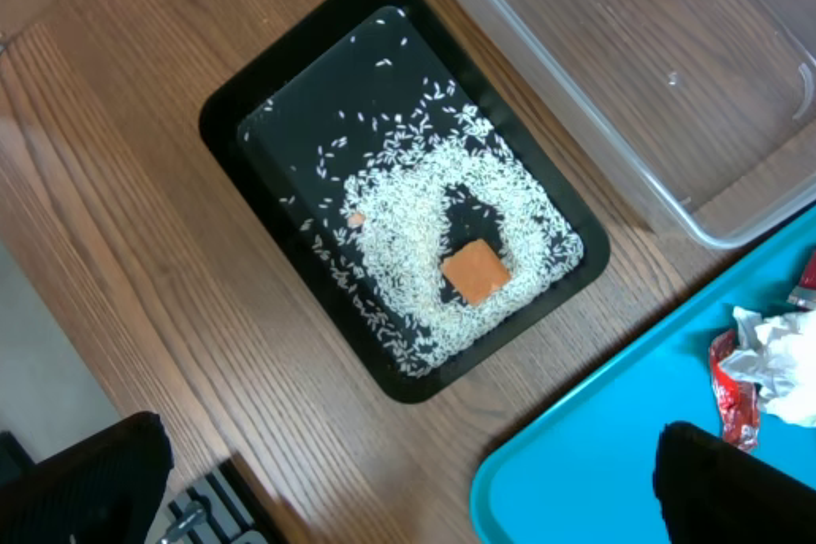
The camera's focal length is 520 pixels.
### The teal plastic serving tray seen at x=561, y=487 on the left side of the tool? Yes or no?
No

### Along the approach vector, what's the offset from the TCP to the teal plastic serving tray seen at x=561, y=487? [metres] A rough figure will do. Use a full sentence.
Along the gripper's pointing direction, the teal plastic serving tray seen at x=561, y=487 lies ahead of the fingertips by 0.20 metres.

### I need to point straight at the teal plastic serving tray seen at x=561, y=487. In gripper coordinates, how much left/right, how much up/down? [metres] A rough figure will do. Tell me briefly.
It's 0.11 metres right and 0.25 metres down.

